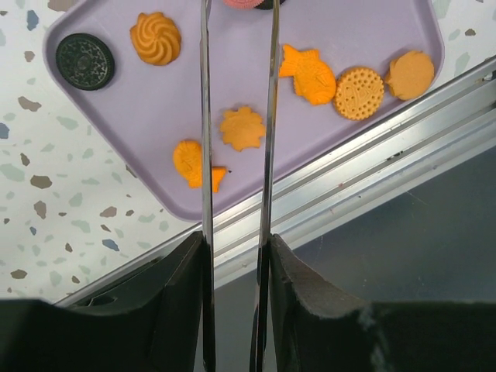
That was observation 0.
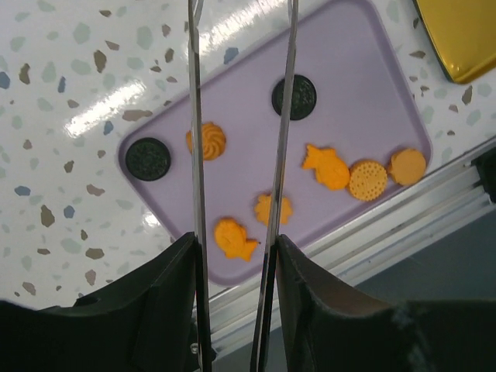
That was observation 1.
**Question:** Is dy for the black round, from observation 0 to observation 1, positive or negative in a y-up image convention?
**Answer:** negative

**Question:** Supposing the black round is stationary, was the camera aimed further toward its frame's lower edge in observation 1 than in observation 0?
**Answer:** no

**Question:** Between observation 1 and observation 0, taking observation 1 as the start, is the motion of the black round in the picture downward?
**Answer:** no

